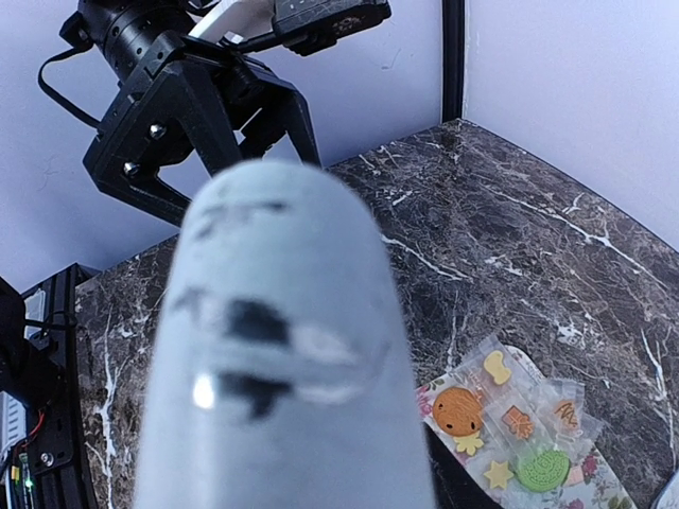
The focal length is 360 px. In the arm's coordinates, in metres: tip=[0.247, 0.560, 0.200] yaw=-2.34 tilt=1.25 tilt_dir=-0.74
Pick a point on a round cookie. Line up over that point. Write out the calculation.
Round cookie: at (458, 408)
Going straight down, the gripper lands at: (356, 507)
Error right in the image ≈ 0.084 m
Error up in the image ≈ 0.069 m
Image right, in the arm's axes = (cos(yaw), sin(yaw)) = (cos(-2.34), sin(-2.34)) = (-0.696, -0.718)
Image up, in the arm's axes = (-sin(yaw), cos(yaw)) = (0.718, -0.696)
Move = error right × image right + error up × image up = 0.084 × (-0.696, -0.718) + 0.069 × (0.718, -0.696) = (-0.009, -0.108) m
Goal = tip + move = (0.247, 0.560) + (-0.009, -0.108) = (0.238, 0.452) m
Distance to move = √((-0.009)² + (-0.108)²) = 0.108 m
Lined up before moving (within 0.02 m)? 0.108 ≥ 0.02, so no
